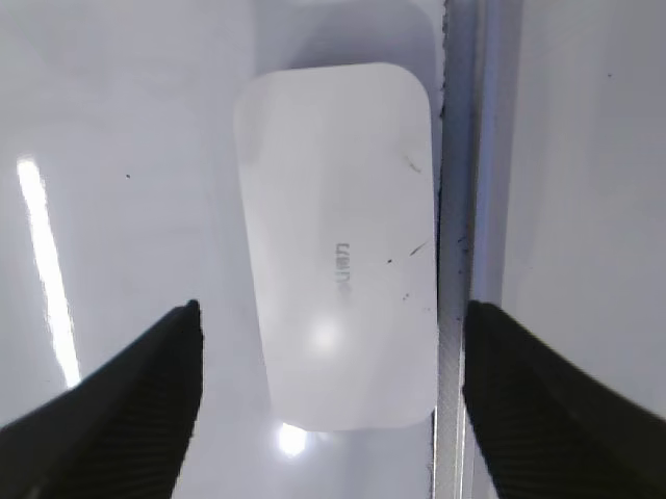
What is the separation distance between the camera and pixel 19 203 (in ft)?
0.66

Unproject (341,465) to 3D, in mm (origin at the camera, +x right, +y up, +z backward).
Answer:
(3, -106, -231)

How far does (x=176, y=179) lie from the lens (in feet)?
0.64

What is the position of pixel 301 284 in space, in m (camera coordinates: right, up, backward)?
(-0.012, -0.018, -0.173)

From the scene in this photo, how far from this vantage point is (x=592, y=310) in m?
0.21

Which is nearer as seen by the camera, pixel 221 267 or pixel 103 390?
pixel 103 390

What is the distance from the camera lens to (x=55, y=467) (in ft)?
0.20

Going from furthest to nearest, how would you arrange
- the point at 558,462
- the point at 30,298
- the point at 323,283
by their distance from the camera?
the point at 30,298
the point at 323,283
the point at 558,462

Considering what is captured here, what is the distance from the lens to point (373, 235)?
16.6 centimetres

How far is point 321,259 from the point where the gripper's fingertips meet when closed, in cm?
5.1

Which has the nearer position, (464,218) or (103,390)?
(103,390)

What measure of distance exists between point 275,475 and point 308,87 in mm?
176

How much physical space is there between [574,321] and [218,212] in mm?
152

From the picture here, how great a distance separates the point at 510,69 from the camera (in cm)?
18.2

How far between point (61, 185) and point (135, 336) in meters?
0.07

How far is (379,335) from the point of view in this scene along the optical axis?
17.9cm

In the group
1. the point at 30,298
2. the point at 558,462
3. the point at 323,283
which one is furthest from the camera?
the point at 30,298

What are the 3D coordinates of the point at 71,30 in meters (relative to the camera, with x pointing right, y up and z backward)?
(-0.093, 0.070, -0.180)

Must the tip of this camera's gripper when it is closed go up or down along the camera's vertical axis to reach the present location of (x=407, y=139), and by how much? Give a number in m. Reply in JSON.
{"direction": "up", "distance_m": 0.053}

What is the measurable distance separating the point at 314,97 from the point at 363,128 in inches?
0.69

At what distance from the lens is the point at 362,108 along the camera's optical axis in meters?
0.15

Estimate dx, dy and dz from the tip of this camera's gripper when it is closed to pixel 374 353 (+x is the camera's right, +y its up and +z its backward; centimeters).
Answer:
(1.5, -1.9, -6.1)

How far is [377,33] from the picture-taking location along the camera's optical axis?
17.7 cm

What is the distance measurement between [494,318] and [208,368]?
148 millimetres

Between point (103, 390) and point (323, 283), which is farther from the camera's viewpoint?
point (323, 283)

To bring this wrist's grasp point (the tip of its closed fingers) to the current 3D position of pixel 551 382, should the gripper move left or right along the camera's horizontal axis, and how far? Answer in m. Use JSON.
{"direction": "right", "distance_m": 0.036}

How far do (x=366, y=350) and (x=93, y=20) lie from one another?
15.0cm
